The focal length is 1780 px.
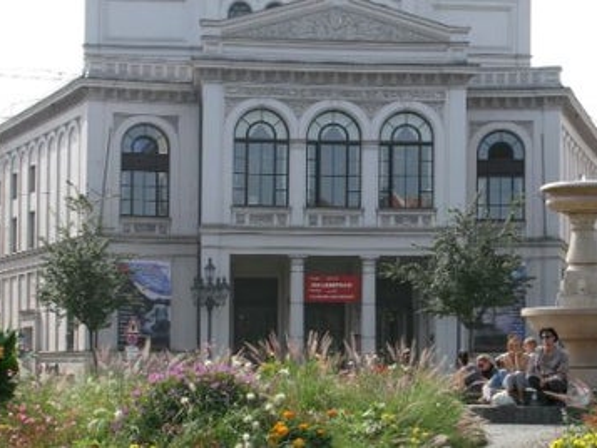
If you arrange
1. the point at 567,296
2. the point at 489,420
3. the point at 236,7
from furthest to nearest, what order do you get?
the point at 236,7 → the point at 567,296 → the point at 489,420

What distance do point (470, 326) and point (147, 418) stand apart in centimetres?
4841

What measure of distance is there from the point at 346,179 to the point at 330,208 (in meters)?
1.28

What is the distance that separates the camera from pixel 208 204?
67772mm

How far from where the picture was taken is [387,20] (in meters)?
68.9

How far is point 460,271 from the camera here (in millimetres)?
62475

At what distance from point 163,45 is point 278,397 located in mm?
62331

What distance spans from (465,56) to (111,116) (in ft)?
46.6

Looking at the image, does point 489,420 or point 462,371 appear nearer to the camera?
point 462,371

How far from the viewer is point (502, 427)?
890 inches

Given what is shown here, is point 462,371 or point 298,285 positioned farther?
point 298,285

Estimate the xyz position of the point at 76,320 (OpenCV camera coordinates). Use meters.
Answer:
(-8.23, 3.56, 66.59)

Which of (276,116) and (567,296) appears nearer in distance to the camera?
(567,296)

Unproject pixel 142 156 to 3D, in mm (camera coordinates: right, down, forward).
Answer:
(-6186, -2698, 71485)

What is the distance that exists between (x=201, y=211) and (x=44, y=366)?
4679 cm

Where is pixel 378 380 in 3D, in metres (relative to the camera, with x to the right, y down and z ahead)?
(0.85, 1.67, 18.98)

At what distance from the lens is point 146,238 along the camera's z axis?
7098 centimetres

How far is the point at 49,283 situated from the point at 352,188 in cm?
1235

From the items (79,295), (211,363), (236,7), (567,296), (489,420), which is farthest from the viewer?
(236,7)

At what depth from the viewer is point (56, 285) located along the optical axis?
63.8m

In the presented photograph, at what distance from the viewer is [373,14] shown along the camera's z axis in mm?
69067

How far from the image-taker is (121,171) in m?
71.0

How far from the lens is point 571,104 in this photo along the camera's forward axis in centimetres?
7463
